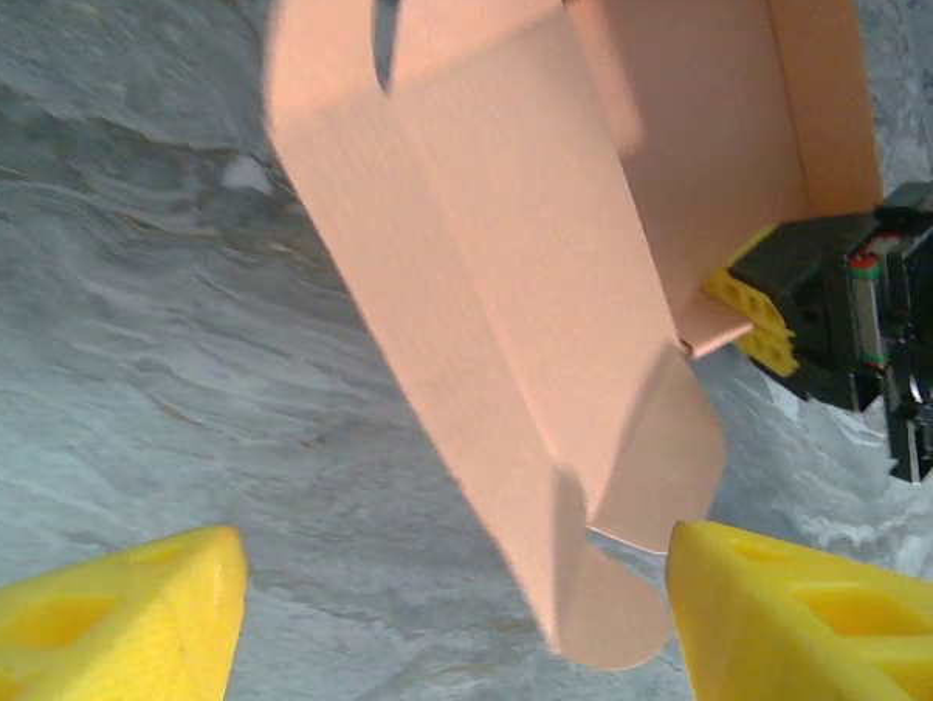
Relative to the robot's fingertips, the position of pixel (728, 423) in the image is higher.
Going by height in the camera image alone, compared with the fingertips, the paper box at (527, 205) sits higher.
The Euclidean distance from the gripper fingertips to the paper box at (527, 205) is 112mm.
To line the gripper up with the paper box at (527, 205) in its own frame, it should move 21mm to the right and 28mm up.
